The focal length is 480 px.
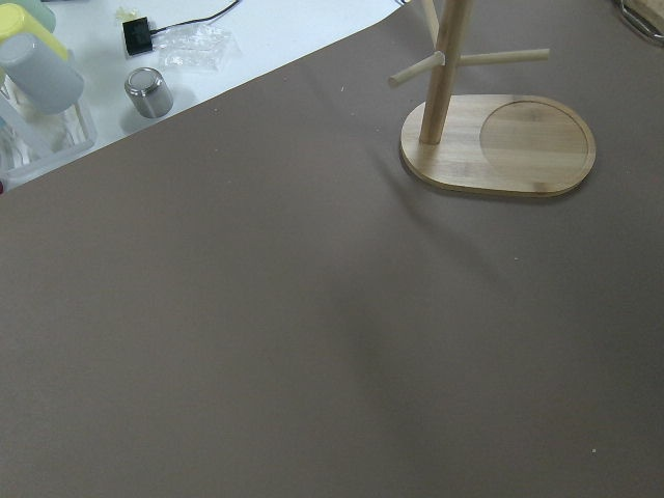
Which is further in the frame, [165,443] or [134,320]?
[134,320]

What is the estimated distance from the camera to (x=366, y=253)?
1.692ft

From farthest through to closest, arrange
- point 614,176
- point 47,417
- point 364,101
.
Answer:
point 364,101
point 614,176
point 47,417

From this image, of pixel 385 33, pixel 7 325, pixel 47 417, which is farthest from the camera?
pixel 385 33

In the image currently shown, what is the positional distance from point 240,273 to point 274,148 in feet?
0.538

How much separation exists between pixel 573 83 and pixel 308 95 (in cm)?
33.0

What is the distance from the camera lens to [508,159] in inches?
21.46

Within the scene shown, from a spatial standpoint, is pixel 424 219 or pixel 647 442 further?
pixel 424 219

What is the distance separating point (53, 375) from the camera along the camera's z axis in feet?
1.569

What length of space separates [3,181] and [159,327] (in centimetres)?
39.5

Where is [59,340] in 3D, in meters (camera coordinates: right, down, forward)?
(-0.279, 0.091, 0.493)

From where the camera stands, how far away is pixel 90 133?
720mm

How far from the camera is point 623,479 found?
0.413 metres

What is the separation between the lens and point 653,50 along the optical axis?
614mm

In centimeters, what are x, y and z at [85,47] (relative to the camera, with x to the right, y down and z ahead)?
(-41.6, -34.5, 81.0)

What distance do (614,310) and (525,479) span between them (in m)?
0.188

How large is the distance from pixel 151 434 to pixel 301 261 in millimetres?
219

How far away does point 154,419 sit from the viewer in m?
0.455

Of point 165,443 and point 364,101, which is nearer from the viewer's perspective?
point 165,443

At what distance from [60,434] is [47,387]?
49mm

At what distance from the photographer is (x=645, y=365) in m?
0.452

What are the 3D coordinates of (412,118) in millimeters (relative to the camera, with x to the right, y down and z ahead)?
(95, -158, 574)

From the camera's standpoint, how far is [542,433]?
432mm
